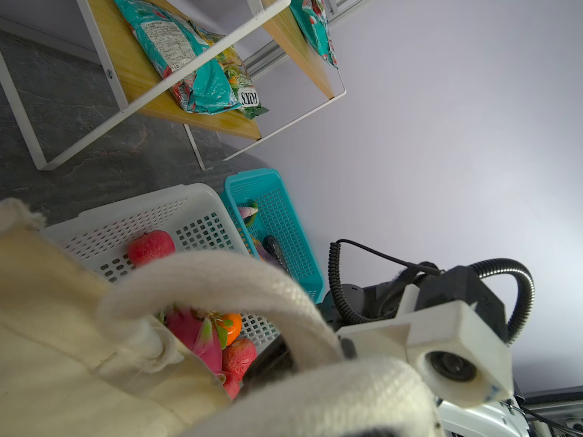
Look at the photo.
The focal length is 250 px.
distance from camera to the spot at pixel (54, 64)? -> About 409 mm
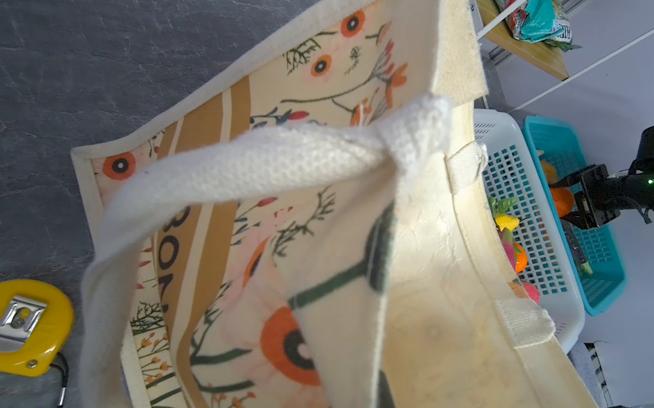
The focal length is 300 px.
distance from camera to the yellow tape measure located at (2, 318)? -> About 219 mm
